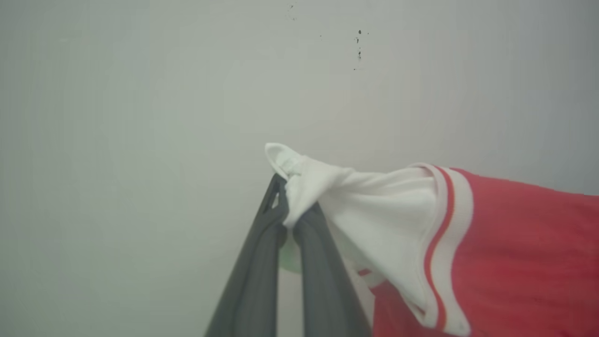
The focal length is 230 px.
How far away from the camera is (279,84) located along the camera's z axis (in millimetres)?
368

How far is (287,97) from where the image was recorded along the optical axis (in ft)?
1.217

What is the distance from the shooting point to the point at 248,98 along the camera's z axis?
36.7cm

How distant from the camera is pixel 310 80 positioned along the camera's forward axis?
0.377 m

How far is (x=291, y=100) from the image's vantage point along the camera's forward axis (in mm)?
372

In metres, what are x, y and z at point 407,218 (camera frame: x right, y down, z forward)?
(0.058, 0.030, 0.119)

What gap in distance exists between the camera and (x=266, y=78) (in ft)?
1.191

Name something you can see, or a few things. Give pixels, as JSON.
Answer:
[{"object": "pale wall", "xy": [140, 117]}]

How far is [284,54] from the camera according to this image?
36.4cm

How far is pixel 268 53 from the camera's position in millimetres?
363
